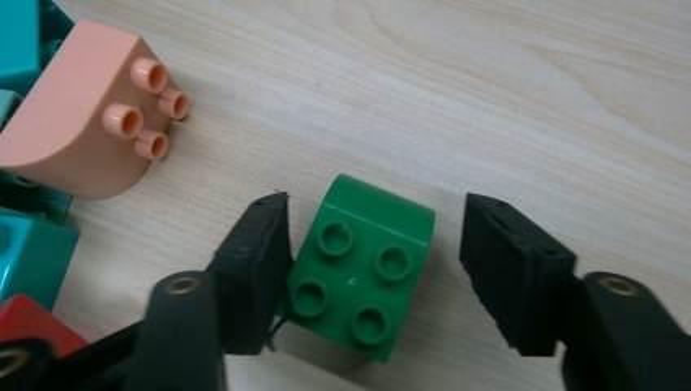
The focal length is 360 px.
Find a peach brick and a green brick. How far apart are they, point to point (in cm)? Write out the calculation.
Peach brick: pixel (90, 123), depth ≈ 9.3 cm
Green brick: pixel (364, 264), depth ≈ 8.2 cm
Difference in the image plane ≈ 8.0 cm
Depth difference = 9.3 − 8.2 = 1.1 cm
Straight-line distance = √(difference in the image plane² + depth difference²) = √(8.0² + 1.1²) = 8.1 cm
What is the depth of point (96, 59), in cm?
9.7
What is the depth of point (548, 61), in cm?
13.7
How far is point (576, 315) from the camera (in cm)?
6.2
